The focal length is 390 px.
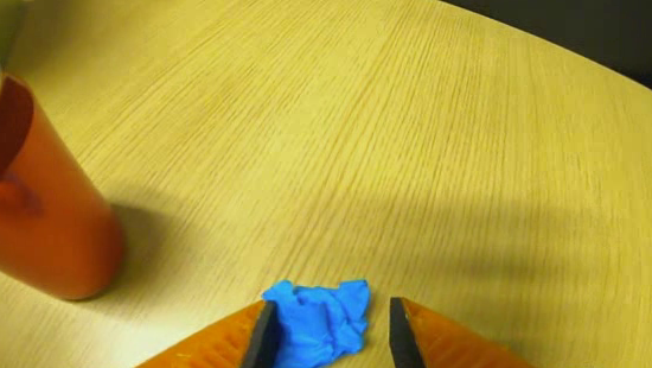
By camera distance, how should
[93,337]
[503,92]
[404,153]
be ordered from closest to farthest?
[93,337] → [404,153] → [503,92]

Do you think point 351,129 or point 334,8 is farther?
point 334,8

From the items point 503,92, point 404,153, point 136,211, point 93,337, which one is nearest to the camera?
point 93,337

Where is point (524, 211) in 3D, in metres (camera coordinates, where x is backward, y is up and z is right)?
(-0.178, -0.017, 0.100)

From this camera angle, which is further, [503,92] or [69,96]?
[503,92]

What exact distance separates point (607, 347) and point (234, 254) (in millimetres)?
182

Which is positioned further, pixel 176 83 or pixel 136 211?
pixel 176 83

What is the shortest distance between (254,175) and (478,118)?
0.137 m

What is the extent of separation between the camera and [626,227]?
6.98 inches

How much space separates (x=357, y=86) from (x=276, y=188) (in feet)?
0.309

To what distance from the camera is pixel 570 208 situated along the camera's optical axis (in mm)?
182

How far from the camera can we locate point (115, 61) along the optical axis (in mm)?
217

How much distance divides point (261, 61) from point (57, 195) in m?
0.166

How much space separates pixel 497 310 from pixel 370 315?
0.181ft

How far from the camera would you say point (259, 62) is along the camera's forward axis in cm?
22.9

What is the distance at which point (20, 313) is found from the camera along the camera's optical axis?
4.75 inches

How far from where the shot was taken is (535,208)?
0.180 meters

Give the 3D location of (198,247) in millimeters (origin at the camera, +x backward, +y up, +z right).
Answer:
(-152, -30, -52)

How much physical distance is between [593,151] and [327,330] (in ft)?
0.687

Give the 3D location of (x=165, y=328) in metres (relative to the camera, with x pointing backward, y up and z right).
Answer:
(-0.131, -0.063, -0.061)

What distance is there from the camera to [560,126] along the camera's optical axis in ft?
0.735

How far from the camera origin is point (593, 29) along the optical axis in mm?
344

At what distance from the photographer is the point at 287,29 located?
258mm
